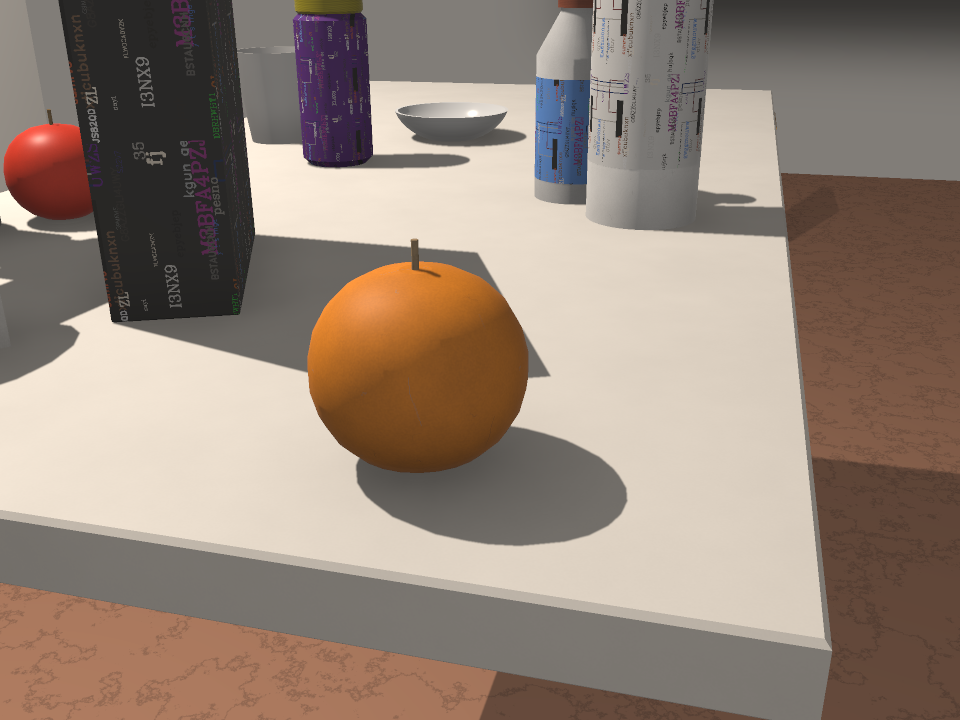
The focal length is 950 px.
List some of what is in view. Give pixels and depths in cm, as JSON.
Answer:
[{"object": "bottle", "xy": [564, 106], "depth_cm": 67.5}, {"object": "jar", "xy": [333, 82], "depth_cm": 80.2}]

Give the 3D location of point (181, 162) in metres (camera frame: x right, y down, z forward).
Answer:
(-0.141, -0.094, 0.451)

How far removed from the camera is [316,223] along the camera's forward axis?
655 mm

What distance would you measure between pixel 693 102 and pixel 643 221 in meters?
0.081

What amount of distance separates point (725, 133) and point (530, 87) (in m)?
0.444

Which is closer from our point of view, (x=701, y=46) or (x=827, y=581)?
(x=701, y=46)

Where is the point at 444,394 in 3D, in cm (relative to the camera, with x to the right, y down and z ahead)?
(-1.1, 1.1, 29.5)

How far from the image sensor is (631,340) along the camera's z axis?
44.8 cm

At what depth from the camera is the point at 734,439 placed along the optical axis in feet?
1.164

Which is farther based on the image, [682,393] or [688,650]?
[682,393]

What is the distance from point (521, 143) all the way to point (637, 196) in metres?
0.337

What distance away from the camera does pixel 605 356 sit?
16.94 inches

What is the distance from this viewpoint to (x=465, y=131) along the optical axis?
36.55 inches

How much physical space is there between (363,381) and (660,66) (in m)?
0.381

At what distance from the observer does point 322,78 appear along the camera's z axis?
2.626 feet

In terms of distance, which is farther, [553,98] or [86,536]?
[553,98]

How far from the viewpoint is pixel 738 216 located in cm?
66.5

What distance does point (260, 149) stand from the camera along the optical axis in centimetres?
91.8
